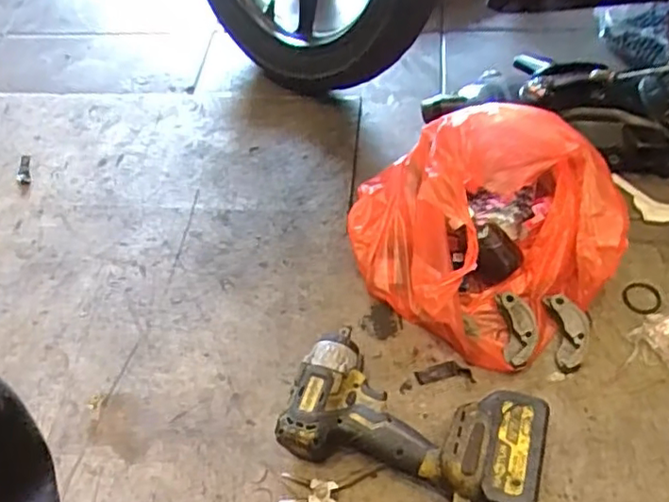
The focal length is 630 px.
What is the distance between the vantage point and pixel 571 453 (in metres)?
0.66

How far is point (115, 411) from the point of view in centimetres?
73.0

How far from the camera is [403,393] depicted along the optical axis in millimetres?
712

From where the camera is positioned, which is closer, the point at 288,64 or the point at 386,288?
the point at 386,288

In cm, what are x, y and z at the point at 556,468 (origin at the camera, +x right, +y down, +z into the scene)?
(23.0, 22.6, 65.6)

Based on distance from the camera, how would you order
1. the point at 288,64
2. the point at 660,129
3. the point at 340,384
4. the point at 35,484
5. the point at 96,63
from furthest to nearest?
the point at 96,63
the point at 288,64
the point at 660,129
the point at 340,384
the point at 35,484

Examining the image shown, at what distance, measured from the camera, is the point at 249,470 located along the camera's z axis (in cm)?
67.2

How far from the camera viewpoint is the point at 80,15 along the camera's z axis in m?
1.20

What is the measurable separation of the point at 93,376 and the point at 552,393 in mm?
533

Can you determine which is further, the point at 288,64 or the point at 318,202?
the point at 288,64

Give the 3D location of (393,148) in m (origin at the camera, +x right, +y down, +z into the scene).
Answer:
(0.085, -0.148, 0.915)

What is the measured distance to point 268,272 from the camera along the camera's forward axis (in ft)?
2.73

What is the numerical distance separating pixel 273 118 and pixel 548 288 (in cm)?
50.3

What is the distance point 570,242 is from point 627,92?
0.29m

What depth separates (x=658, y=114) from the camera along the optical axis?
0.88 metres

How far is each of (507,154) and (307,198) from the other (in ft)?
0.92

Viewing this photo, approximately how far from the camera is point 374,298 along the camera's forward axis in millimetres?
779

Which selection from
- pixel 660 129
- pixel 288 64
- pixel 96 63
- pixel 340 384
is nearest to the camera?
pixel 340 384

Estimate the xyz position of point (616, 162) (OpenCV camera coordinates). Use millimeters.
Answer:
(386, -121, 865)

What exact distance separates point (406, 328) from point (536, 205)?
26.4 cm

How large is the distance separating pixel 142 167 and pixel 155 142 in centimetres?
5.3

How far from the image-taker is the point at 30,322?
0.81m
